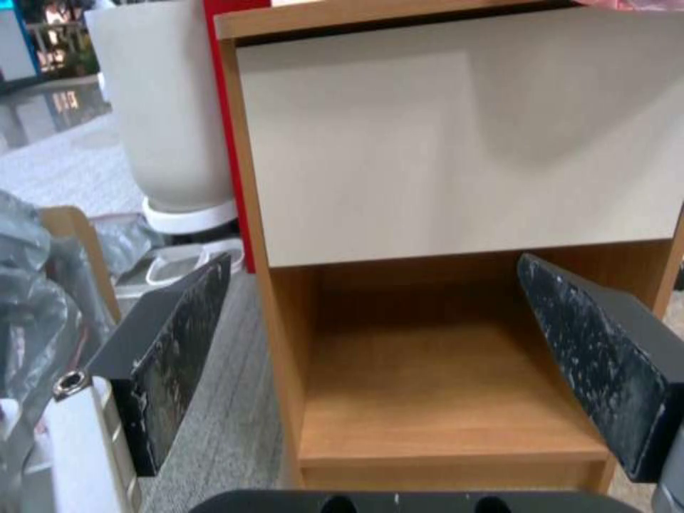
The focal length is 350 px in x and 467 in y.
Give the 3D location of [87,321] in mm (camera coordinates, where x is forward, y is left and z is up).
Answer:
(612, 453, -86)

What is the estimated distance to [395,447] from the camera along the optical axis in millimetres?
428

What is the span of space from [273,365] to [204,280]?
0.28 metres

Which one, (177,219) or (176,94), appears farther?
(177,219)

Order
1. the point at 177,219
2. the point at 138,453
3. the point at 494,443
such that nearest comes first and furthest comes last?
1. the point at 138,453
2. the point at 494,443
3. the point at 177,219

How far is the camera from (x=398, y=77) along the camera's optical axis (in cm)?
26.3

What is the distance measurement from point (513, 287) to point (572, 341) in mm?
595

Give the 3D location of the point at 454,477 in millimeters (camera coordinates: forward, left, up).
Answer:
(427, -139, -204)

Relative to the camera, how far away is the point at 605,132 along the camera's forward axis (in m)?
0.27

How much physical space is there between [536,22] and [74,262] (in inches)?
30.90

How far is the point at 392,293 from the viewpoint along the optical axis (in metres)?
0.66

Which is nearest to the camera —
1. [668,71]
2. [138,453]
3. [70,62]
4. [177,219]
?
[138,453]

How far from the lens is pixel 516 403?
0.46 m

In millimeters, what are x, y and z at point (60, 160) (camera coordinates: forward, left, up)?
(2067, 1694, 435)

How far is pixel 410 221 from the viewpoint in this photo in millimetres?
307

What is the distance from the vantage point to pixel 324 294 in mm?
671

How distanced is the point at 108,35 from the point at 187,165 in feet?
0.89

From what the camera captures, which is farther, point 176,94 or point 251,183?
point 176,94

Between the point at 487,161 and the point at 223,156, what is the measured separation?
809mm

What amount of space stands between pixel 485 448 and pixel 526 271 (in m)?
0.36

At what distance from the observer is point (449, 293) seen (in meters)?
0.64

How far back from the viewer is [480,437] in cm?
42.7

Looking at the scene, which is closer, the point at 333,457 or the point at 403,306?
the point at 333,457
